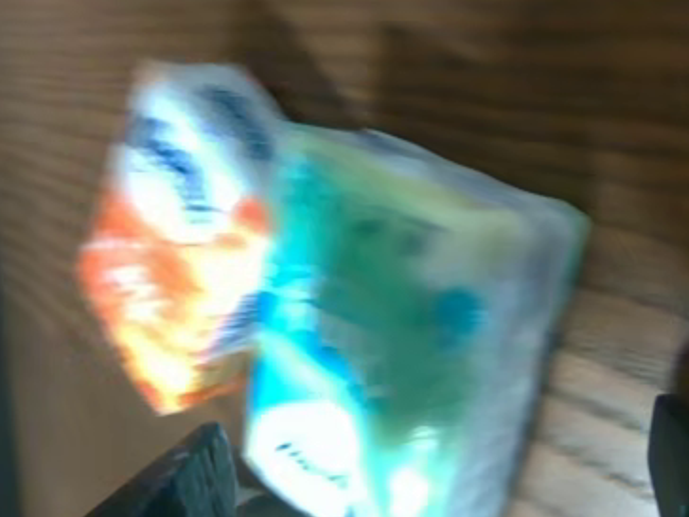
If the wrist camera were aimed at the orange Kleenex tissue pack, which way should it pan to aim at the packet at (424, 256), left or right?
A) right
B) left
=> A) right
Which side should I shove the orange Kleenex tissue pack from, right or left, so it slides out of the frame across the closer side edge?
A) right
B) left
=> A) right
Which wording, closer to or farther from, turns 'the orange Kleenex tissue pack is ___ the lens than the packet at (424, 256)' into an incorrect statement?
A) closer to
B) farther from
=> A) closer to
